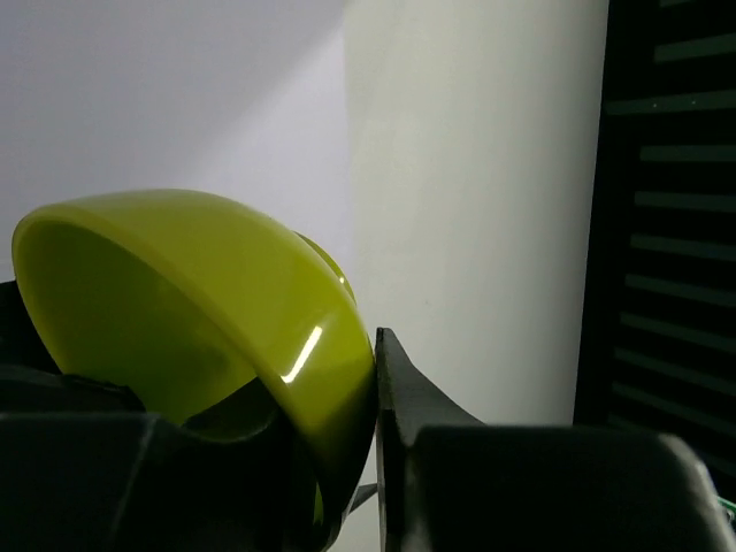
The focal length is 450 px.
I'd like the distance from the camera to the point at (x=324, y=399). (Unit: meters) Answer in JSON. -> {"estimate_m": 0.086}
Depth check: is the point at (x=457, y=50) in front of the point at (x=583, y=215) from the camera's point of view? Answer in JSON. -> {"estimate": true}
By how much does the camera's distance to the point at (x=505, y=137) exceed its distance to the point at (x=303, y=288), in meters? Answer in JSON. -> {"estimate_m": 1.081}
